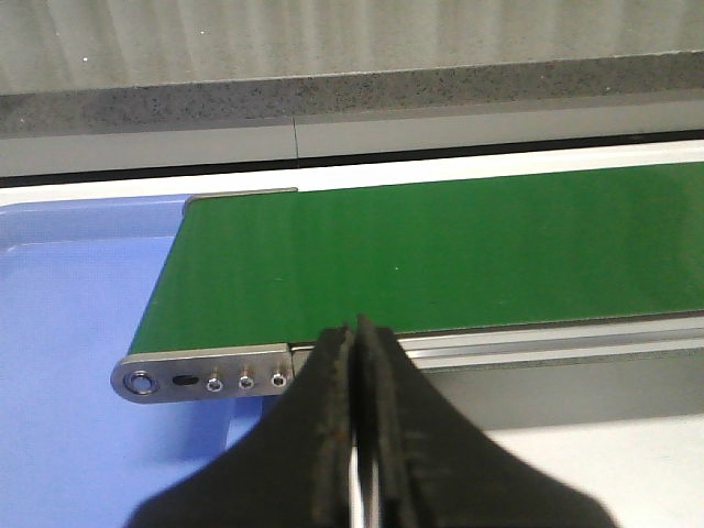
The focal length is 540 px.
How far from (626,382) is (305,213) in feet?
0.685

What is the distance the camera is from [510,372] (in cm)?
31.3

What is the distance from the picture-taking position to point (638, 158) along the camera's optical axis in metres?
0.530

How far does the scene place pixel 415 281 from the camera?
0.914ft

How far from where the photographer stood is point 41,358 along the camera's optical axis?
1.093 feet

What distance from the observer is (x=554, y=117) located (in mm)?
545

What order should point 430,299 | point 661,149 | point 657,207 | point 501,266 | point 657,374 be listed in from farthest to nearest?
point 661,149, point 657,207, point 657,374, point 501,266, point 430,299

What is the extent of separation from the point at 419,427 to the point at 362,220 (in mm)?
261

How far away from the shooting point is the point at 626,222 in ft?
1.042

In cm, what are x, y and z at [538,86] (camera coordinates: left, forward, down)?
(-17.5, 51.5, -14.7)

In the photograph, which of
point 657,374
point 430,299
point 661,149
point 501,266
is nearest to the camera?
point 430,299

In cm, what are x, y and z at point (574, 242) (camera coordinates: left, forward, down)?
(-12.3, 30.2, 0.0)

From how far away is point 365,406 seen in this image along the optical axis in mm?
100

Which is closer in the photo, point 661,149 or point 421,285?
point 421,285

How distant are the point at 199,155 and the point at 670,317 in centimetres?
43.2

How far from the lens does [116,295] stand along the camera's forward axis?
382mm

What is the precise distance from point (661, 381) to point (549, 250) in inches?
3.84

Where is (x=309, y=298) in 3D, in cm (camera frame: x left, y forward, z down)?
(2.1, 27.1, 2.8)

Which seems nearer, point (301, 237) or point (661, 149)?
point (301, 237)

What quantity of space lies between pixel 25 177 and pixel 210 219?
311 millimetres

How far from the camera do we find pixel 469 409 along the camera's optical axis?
292mm

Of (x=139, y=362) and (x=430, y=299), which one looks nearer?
(x=139, y=362)

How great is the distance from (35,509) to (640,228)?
34.2 cm
